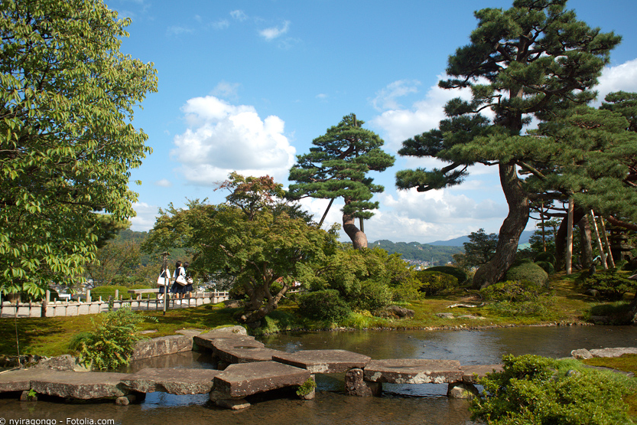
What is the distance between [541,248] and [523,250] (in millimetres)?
1363

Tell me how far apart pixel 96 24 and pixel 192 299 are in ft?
50.8

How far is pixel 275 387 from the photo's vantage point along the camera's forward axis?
6.30m

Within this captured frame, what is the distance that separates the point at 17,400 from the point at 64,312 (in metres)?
8.32

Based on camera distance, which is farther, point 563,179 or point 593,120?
point 593,120

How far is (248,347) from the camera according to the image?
9.33m

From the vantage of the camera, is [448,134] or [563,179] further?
[448,134]

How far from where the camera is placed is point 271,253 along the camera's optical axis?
13.2 metres

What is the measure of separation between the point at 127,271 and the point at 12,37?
127 ft

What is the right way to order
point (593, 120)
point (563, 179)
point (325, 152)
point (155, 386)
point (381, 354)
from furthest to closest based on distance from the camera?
point (325, 152)
point (593, 120)
point (563, 179)
point (381, 354)
point (155, 386)

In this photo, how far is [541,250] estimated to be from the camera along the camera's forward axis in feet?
106

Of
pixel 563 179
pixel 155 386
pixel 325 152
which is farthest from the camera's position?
pixel 325 152

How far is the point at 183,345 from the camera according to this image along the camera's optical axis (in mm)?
10686

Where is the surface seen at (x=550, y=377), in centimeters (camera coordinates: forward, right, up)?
(435, 266, -189)

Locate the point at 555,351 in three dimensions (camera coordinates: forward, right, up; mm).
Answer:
(10148, 6354, -3733)

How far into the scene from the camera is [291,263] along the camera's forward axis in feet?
45.0

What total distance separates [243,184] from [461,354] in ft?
50.2

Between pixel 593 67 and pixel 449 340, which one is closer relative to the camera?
pixel 449 340

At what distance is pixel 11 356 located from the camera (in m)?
7.72

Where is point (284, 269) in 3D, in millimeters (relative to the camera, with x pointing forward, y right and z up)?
(13537, -1235, -2058)

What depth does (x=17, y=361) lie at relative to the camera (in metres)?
7.62

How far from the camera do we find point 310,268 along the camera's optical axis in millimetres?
13618

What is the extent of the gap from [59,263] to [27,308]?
10.1 m
